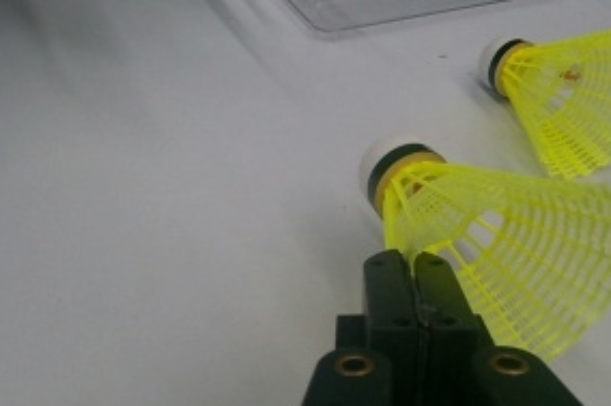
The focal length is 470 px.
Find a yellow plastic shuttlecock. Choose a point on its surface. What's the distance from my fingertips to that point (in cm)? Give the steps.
Where the fingertips would meet: pixel (399, 284), depth ≈ 11.2 cm
Yellow plastic shuttlecock: pixel (579, 82), depth ≈ 21.5 cm
Forward = object depth − fingertip depth = 21.5 − 11.2 = 10.3 cm
Right of the fingertips ≈ 9.1 cm
Down from the fingertips ≈ -8.7 cm
Straight-line distance = √(forward² + right² + down²) = √(10.3² + 9.1² + (-8.7)²) = 16.3 cm
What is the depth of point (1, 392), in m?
0.13
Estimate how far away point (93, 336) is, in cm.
13.9
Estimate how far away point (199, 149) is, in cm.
19.2
